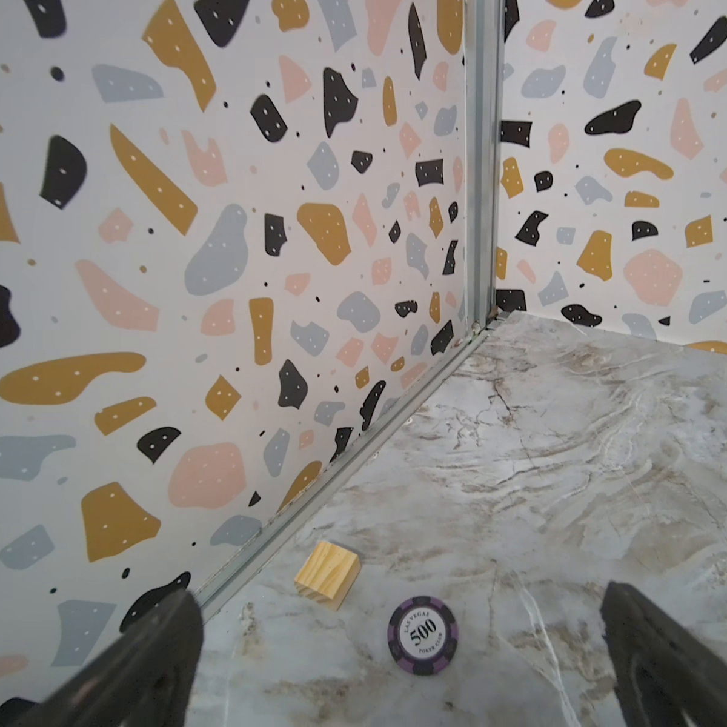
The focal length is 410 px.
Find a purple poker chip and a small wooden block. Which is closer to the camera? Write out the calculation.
Purple poker chip: pixel (421, 635), depth: about 23.1 cm
Small wooden block: pixel (328, 574), depth: about 25.4 cm
Compare the depths: 23.1 < 25.4
Closer: purple poker chip
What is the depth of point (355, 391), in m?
0.427
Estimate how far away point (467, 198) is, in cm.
50.5
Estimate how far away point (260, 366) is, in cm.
32.4
